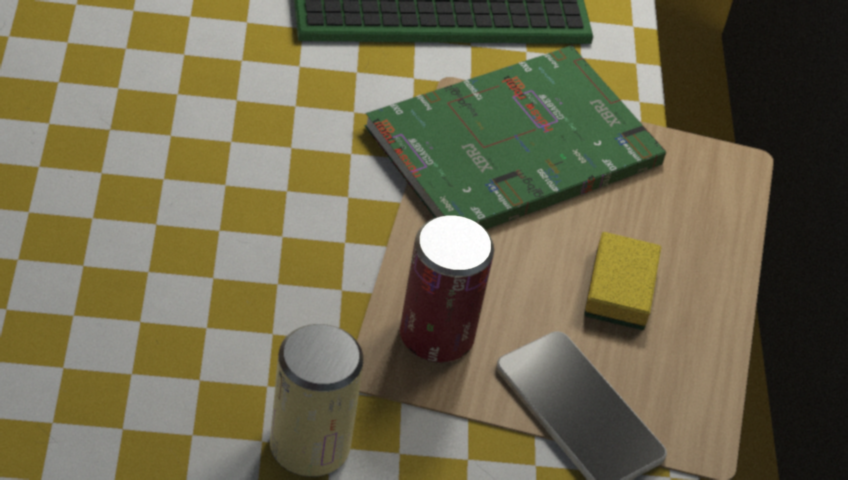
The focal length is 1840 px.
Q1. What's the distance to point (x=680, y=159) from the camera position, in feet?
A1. 5.8 feet

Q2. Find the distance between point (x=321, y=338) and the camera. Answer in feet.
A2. 4.7 feet

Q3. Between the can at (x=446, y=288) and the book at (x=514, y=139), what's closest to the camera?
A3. the can

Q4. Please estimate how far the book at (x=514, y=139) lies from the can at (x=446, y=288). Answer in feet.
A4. 0.9 feet

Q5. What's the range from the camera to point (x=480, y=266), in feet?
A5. 4.9 feet

